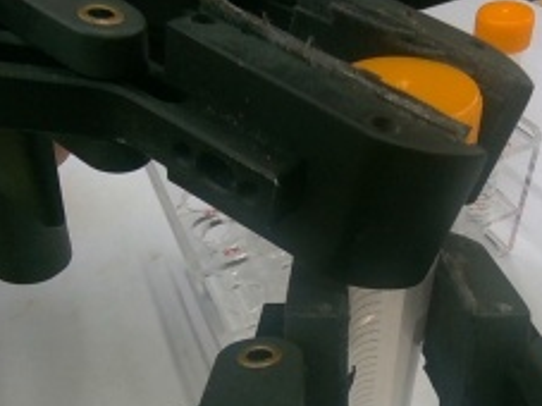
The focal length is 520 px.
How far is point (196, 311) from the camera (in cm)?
25.8
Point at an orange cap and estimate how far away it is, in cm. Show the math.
Location: (507, 25)
Edge pixels: (476, 27), (533, 27)
Size in pixels = 533 - 476 = 57 px
Real size ≈ 2.0 cm
Depth = focal length * real size / size in pixels = 520 * 2.0 / 57 = 18.2 cm
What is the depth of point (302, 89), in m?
0.077
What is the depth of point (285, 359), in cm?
7.2
